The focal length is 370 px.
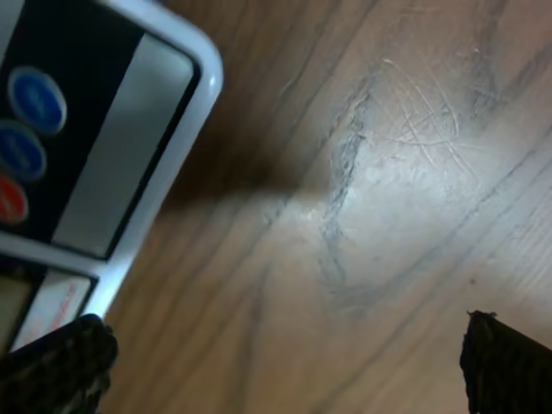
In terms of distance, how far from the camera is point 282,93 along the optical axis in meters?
0.120

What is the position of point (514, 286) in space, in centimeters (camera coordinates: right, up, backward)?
(11.5, -3.8, -17.3)

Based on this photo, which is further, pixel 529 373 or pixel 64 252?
pixel 64 252

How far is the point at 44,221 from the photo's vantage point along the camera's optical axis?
106mm

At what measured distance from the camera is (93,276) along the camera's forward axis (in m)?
0.118

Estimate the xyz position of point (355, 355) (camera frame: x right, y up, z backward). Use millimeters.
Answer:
(37, -69, -171)

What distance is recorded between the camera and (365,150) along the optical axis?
133mm

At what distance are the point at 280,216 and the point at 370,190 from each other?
1.41 inches

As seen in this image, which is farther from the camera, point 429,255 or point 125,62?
point 429,255

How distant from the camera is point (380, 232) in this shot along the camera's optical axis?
0.484 feet

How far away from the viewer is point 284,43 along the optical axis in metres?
0.115

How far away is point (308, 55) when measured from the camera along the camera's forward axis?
0.117 metres

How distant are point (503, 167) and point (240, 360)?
13.5cm

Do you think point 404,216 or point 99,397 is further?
point 404,216

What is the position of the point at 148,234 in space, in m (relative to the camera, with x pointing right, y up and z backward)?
(-0.044, -0.009, -0.131)

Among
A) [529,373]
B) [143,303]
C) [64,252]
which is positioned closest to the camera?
[529,373]

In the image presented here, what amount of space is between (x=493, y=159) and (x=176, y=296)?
13.4 centimetres

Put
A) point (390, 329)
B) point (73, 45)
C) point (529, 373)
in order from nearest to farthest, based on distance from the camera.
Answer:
point (529, 373), point (73, 45), point (390, 329)

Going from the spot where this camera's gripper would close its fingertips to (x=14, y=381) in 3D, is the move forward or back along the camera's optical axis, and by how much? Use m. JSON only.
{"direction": "back", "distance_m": 0.026}

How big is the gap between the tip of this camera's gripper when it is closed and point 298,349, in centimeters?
7.5

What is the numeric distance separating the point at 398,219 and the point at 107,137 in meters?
0.107

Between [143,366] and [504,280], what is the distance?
0.165 m

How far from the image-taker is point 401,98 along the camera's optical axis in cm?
12.7

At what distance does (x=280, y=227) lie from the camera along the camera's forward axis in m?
0.139

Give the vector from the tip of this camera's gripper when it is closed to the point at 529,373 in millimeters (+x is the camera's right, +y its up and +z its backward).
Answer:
(45, 2, 27)

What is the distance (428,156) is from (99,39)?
112 millimetres

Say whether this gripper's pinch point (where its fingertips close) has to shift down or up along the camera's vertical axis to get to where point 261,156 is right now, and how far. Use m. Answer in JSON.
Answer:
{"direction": "up", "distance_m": 0.051}
